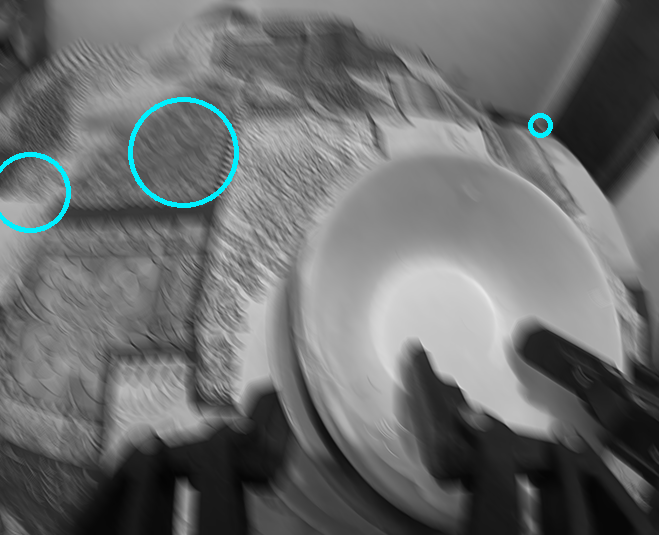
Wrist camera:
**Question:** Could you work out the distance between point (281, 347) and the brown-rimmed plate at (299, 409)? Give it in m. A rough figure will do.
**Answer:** 0.02

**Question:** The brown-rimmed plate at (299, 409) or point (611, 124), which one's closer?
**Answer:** brown-rimmed plate at (299, 409)

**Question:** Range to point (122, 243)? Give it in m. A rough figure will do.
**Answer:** 0.22

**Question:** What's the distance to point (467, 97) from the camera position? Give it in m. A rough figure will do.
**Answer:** 1.62

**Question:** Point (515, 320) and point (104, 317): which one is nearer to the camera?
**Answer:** point (515, 320)

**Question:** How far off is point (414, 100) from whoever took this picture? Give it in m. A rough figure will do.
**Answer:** 0.47

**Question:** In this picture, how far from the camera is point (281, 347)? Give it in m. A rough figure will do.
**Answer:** 0.10

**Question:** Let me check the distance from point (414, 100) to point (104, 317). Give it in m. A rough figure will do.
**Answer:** 0.52

